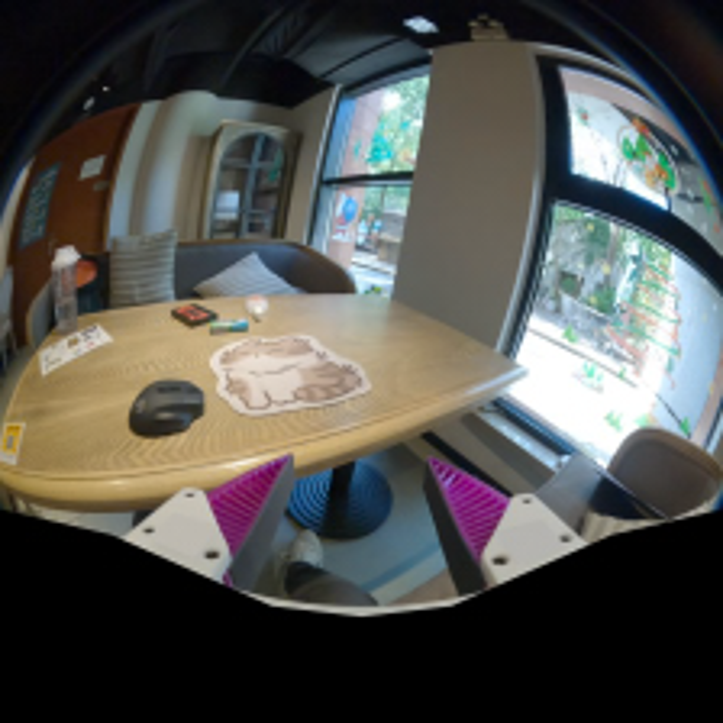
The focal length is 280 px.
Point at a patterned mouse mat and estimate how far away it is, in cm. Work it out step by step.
Pixel: (288, 372)
Endpoints: (217, 376), (366, 376)
Size in the image = 366 − 217 = 149 px
Physical size ≈ 25.0 cm
Distance from the camera = focal length × physical size / size in the image = 280 × 25.0 / 149 = 47.0 cm
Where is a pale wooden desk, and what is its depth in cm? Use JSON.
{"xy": [388, 382], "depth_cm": 48.6}
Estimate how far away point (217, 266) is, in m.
1.439
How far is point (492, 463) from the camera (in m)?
1.242
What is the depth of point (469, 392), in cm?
51.2
